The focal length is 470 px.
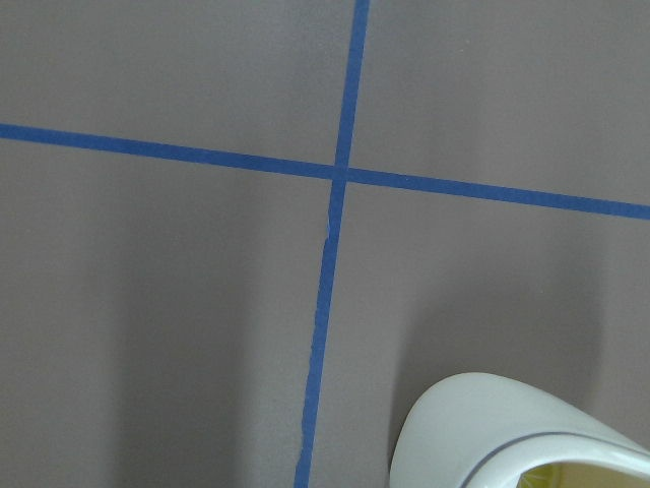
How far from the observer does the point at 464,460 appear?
226 mm

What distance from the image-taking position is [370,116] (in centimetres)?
33.1

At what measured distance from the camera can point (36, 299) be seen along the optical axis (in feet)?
1.06

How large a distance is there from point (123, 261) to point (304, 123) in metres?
0.16

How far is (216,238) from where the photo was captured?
0.33 meters

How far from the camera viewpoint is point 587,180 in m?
0.34

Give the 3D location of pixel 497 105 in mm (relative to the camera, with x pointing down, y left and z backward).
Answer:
(-98, -121, -334)

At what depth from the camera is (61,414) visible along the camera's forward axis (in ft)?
1.07

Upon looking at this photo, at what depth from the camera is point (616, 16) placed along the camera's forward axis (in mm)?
336

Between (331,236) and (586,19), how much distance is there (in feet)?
0.79

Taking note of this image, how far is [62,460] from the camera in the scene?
32.7 centimetres

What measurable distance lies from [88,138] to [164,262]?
0.10 m

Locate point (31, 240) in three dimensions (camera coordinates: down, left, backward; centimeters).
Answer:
(-0.1, 20.3, -32.4)

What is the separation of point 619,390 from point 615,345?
34 mm

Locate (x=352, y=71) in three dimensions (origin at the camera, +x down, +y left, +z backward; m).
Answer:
(-0.120, -0.019, -0.330)

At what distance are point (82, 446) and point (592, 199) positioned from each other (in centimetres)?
40.1

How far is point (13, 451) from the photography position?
32.5 centimetres

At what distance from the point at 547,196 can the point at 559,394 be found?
143 millimetres
